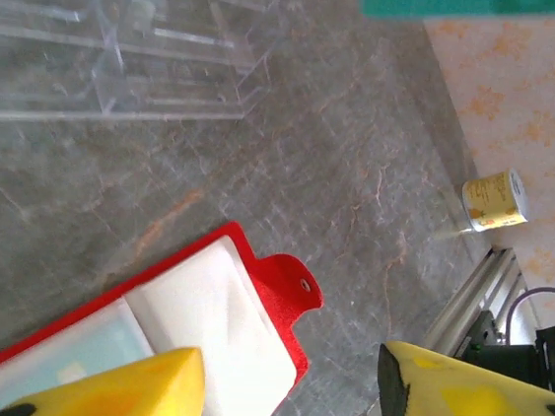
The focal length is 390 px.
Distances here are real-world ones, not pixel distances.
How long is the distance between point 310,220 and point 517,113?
0.491 meters

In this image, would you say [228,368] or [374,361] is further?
[374,361]

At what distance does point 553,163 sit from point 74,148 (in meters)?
0.652

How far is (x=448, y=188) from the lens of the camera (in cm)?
50.7

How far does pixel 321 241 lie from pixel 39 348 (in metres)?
0.196

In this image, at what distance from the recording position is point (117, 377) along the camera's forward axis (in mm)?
74

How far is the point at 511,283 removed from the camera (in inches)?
23.17

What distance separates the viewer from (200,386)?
9.0 cm

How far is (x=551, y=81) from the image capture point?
1.839 feet

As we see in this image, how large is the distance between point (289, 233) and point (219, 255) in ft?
0.239

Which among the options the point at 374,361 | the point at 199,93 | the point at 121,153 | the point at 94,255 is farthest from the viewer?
the point at 374,361

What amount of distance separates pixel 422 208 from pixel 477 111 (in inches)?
11.96

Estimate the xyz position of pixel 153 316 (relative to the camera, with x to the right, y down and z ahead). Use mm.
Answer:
(-57, 50, 177)

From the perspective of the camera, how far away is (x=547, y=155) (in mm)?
582

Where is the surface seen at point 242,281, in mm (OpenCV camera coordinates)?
(-20, 42, 222)

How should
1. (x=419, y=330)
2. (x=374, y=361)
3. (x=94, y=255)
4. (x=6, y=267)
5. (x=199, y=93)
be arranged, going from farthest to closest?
1. (x=419, y=330)
2. (x=374, y=361)
3. (x=199, y=93)
4. (x=94, y=255)
5. (x=6, y=267)

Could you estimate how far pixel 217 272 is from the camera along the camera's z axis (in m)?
0.206

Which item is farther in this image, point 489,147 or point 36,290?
point 489,147

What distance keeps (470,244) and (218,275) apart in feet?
1.383

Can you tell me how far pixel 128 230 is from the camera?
0.632 feet

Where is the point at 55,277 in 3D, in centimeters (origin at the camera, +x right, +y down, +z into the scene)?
(-9.4, 3.0, 16.5)

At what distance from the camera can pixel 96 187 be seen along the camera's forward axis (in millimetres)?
187

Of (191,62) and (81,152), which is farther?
(191,62)
